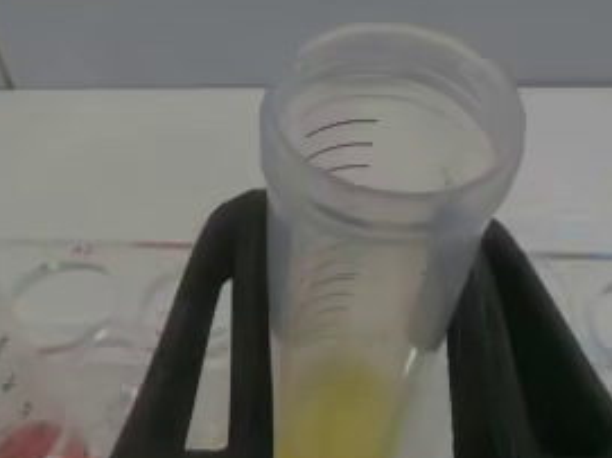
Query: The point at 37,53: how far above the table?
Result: about 2.6 cm
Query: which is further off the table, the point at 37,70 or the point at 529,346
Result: the point at 529,346
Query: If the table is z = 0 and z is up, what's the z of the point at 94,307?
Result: about 0.0 cm
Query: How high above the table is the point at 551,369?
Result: about 13.6 cm
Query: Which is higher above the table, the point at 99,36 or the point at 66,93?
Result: the point at 99,36
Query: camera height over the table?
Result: about 21.4 cm
